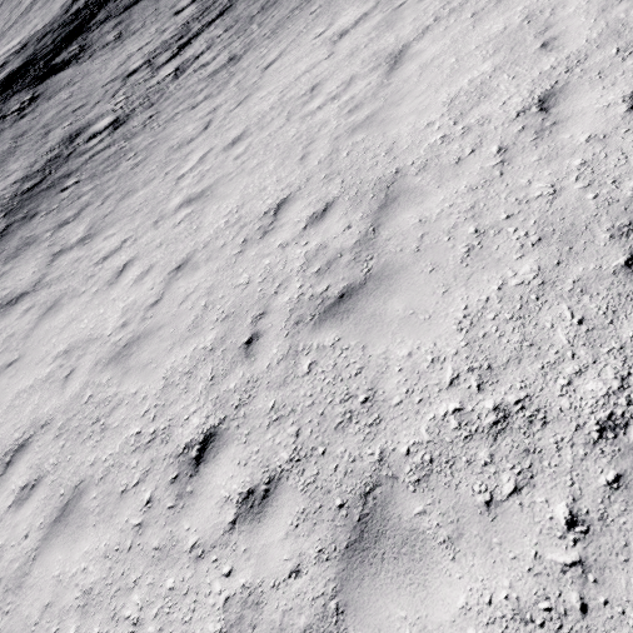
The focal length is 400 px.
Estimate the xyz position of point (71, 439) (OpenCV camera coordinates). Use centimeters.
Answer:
(-364, 184, 595)

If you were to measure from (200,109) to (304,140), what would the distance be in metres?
7.07

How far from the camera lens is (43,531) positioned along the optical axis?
5046 millimetres

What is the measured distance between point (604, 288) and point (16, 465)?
810 centimetres

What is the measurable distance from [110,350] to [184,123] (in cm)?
938

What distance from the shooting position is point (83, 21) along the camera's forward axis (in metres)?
26.8

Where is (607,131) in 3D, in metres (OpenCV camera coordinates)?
(3.08, -1.95, 4.26)

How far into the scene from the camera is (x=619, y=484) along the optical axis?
2.53m

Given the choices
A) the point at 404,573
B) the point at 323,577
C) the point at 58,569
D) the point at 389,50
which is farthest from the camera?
the point at 389,50

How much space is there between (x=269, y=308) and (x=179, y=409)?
1770 millimetres

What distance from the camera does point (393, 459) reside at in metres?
3.43

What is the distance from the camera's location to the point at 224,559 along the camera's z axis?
3634 mm

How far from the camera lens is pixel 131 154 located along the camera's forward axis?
1398 cm

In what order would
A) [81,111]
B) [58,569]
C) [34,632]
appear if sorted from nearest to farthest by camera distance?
[34,632] < [58,569] < [81,111]

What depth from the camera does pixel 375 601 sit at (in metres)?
2.88

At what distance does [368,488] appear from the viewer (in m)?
3.39

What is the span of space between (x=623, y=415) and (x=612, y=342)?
60cm

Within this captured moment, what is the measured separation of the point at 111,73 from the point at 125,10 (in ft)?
23.5

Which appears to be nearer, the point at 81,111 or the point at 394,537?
the point at 394,537

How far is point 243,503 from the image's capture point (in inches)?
153

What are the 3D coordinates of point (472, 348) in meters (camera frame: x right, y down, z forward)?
(1.43, 0.30, 3.65)

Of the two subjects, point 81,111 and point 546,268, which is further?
point 81,111

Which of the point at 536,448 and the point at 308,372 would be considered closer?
the point at 536,448
